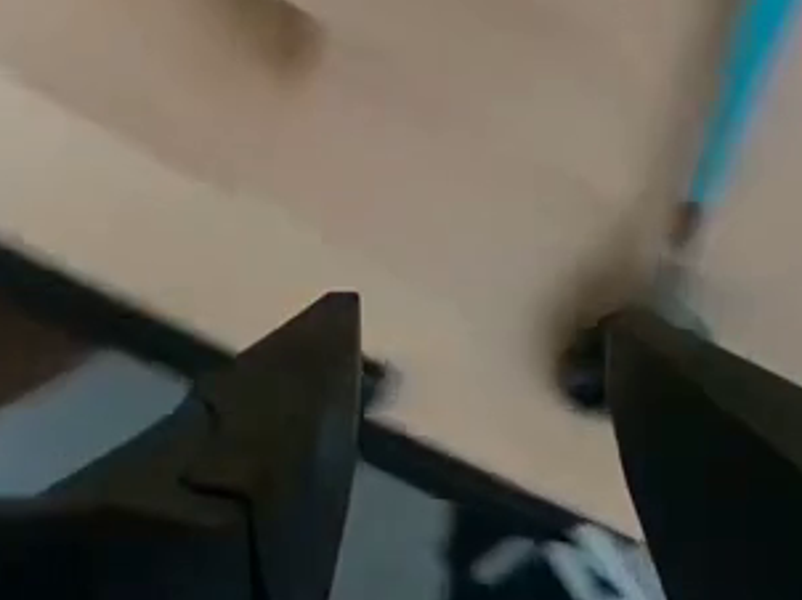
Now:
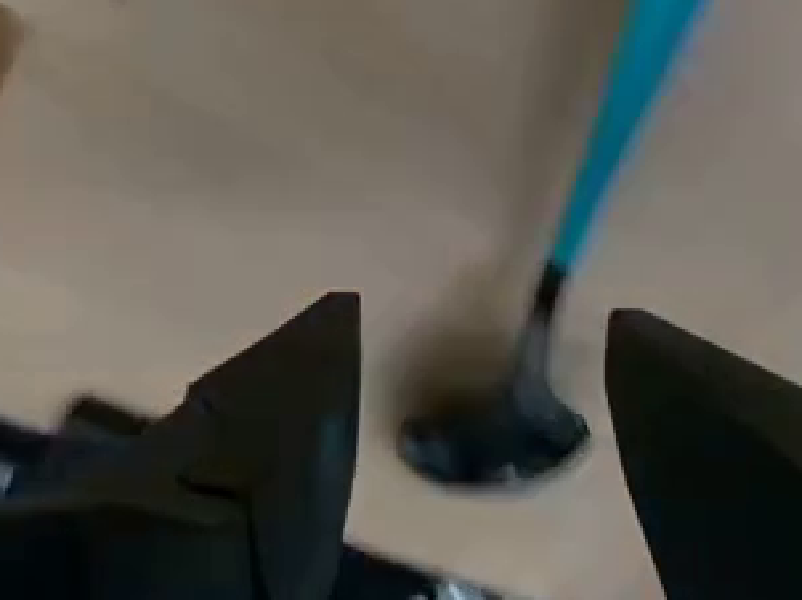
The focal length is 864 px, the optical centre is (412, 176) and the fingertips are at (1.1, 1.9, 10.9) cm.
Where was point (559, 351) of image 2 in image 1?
[695, 277]
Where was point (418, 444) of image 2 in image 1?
[575, 371]
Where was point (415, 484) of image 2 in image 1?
[568, 412]
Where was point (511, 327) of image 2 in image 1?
[651, 260]
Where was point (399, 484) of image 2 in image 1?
[552, 415]
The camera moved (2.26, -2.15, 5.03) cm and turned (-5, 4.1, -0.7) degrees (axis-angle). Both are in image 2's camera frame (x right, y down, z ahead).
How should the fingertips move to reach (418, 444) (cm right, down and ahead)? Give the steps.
In image 1: (575, 371)
Lens distortion: small
With the camera's turn undone = (575, 371) rotated by (5, -4.1, 0.7) degrees = (508, 293)
Shift in y = 293 − 444 = -151 px
Pixels from centre = 293 − 176 = 117 px
Depth = (focal length × move down − pixels from centre × move ahead) / shift = (864 × (-2.15) − 117 × 5.03) / (-151) = (-1857.6 − 588.51) / (-151) = -2446.11 / (-151) = 16.2 cm
Right of the camera = (x − centre x) × depth / focal length = (418 − 412) × 16.2 / 864 = 0.1 cm
Down from the camera = (y − centre y) × depth / focal length = (444 − 176) × 16.2 / 864 = 5.0 cm
From the fingertips = (right, down, depth) − fingertips = (0.1, 5.0, 16.2) − (1.1, 1.9, 10.9) = (-1.0, 3.1, 5.3) cm
Would closing now pinch that exact spot? no
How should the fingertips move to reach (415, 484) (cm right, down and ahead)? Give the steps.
In image 1: (568, 412)
Lens distortion: small
With the camera's turn undone = (568, 412) rotated by (5, -4.1, 0.7) degrees = (500, 332)
Shift in y = 332 − 484 = -152 px
Pixels from centre = 332 − 176 = 156 px
Depth = (focal length × move down − pixels from centre × move ahead) / shift = (864 × (-2.15) − 156 × 5.03) / (-152) = (-1857.6 − 784.68) / (-152) = -2642.28 / (-152) = 17.4 cm
Right of the camera = (x − centre x) × depth / focal length = (415 − 412) × 17.4 / 864 = 0.1 cm
Down from the camera = (y − centre y) × depth / focal length = (484 − 176) × 17.4 / 864 = 6.2 cm
From the fingertips = (right, down, depth) − fingertips = (0.1, 6.2, 17.4) − (1.1, 1.9, 10.9) = (-1.0, 4.3, 6.5) cm
Would closing now pinch that exact spot? no
